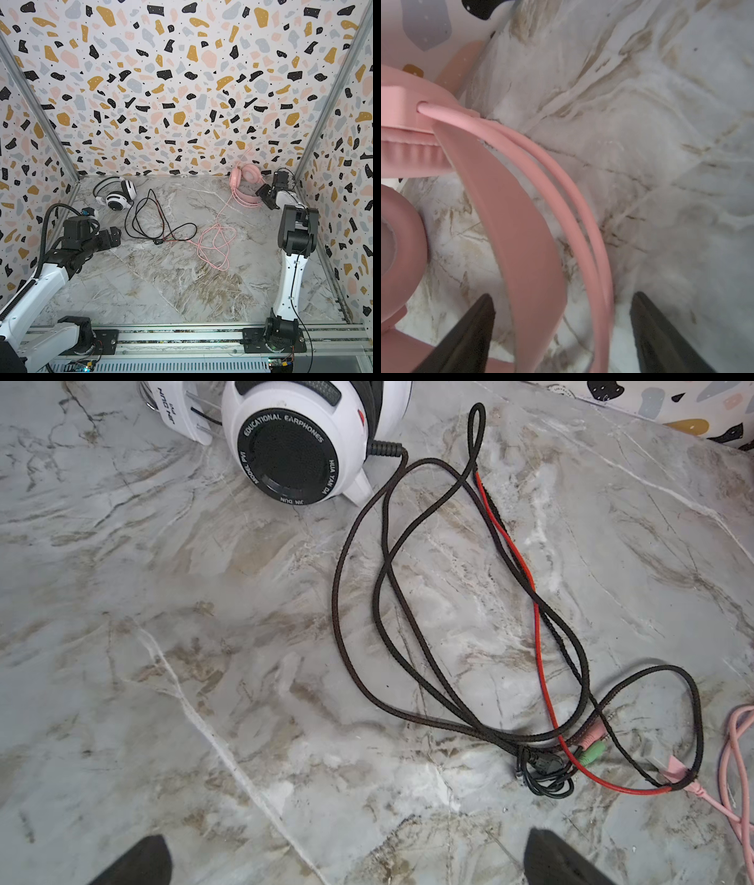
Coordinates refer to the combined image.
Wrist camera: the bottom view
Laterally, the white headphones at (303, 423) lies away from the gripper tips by 2.4 centimetres to the left.
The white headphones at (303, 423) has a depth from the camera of 21.2 centimetres.
